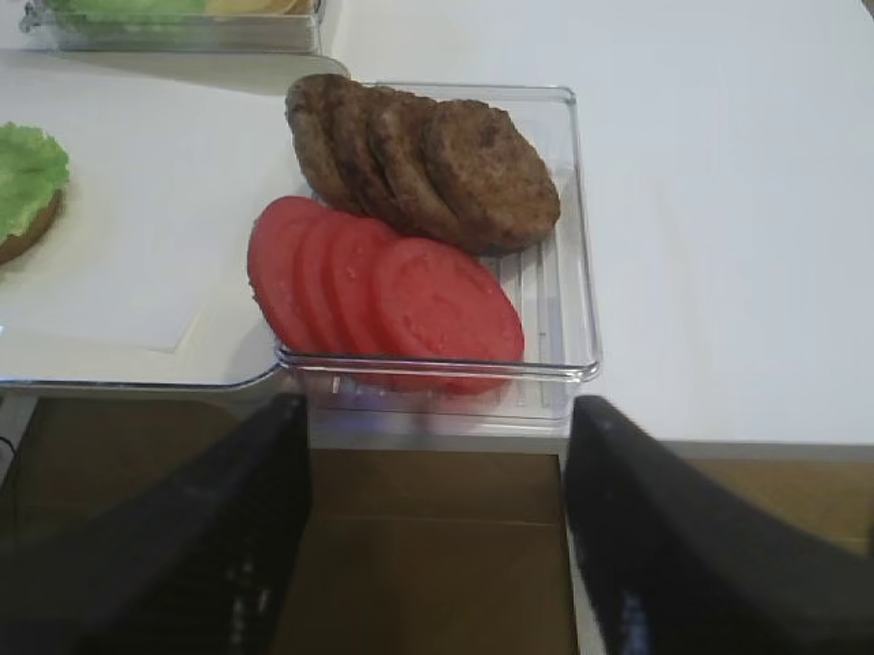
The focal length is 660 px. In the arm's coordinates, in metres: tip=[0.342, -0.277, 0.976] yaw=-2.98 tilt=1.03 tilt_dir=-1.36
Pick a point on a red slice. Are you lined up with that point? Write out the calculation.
Red slice: at (277, 232)
Spot straight below the gripper: (473, 634)
Error right in the image ~ -0.075 m
Error up in the image ~ 0.142 m
Image right, in the arm's axes = (cos(yaw), sin(yaw)) = (cos(-2.98), sin(-2.98)) = (-0.987, -0.161)
Image up, in the arm's axes = (-sin(yaw), cos(yaw)) = (0.161, -0.987)
Move = error right * image right + error up * image up = -0.075 * (-0.987, -0.161) + 0.142 * (0.161, -0.987) = (0.097, -0.128) m
Target = tip + move = (0.342, -0.277) + (0.097, -0.128) = (0.439, -0.405) m
Length of the move = sqrt(0.097**2 + (-0.128)**2) = 0.161 m
Lined up (within 0.02 m)? 0.161 >= 0.02, so no
